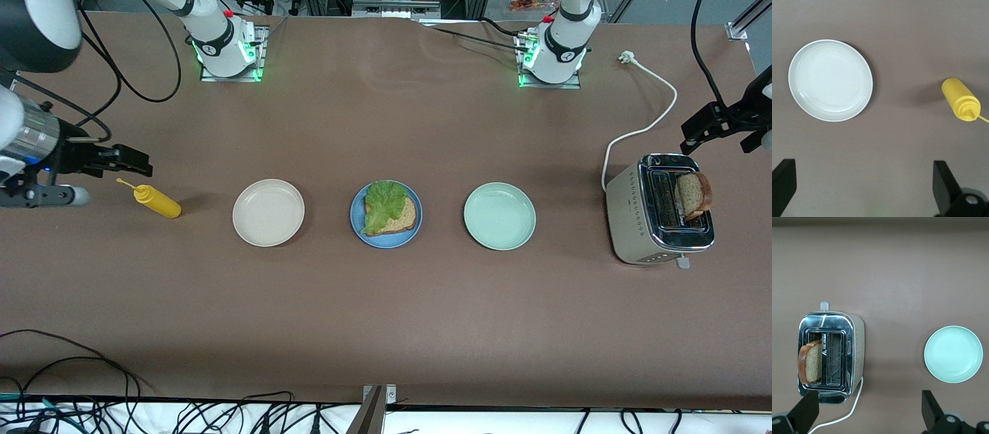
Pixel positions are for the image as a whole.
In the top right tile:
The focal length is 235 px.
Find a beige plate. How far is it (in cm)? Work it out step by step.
Position in the image: (831, 79)
Endpoints: (799, 49), (861, 111)
Span in pixels = √((861 − 799)² + (111 − 49)²) = 88 px
True span ≈ 20.0 cm
Depth = focal length × true span ÷ span in pixels = 235 × 20.0 ÷ 88 = 53.4 cm
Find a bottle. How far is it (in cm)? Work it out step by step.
Position in the image: (962, 99)
Endpoints: (961, 120), (979, 101)
Span in pixels = √((979 − 961)² + (120 − 101)²) = 26 px
True span ≈ 4.5 cm
Depth = focal length × true span ÷ span in pixels = 235 × 4.5 ÷ 26 = 40.7 cm
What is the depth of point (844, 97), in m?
0.569
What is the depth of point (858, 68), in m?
0.544
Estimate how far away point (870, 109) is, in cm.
57.8
